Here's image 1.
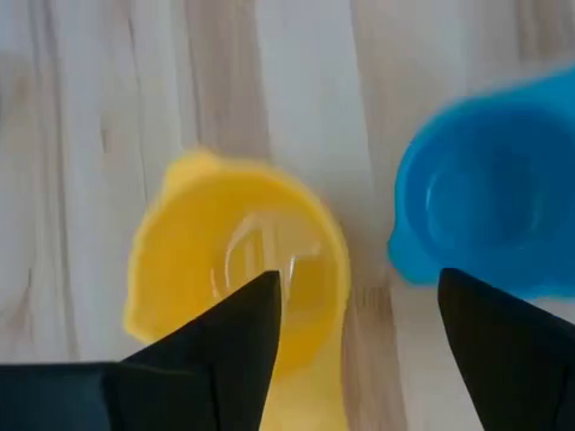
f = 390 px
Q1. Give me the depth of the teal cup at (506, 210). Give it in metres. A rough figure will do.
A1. 0.14 meters

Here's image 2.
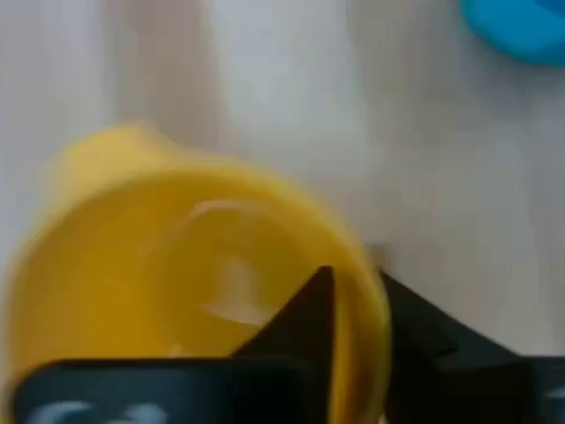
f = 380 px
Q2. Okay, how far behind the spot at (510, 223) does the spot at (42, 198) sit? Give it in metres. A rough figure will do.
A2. 0.04 meters

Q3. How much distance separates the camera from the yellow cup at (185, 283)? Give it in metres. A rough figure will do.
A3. 0.12 meters

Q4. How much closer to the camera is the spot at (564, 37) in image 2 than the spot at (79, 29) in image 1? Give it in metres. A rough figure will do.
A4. 0.13 meters

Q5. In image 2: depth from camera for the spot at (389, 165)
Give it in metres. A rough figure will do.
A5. 0.12 meters

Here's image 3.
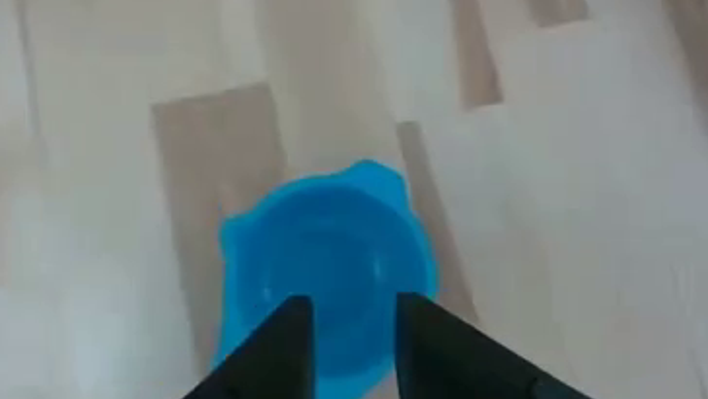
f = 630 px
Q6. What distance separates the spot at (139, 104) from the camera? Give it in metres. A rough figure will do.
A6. 0.24 meters

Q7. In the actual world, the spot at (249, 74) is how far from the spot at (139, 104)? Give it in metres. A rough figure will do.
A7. 0.04 meters

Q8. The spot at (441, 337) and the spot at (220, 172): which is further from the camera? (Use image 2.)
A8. The spot at (220, 172)

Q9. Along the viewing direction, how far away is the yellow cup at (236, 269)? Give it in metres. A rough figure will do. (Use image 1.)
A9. 0.17 meters

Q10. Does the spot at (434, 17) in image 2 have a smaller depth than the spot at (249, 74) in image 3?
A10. Yes

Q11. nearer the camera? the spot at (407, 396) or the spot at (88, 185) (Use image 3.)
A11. The spot at (407, 396)

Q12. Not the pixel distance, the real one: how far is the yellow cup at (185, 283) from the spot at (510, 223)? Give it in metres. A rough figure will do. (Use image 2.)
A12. 0.10 meters

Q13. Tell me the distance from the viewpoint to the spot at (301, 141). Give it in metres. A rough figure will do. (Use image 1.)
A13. 0.17 meters

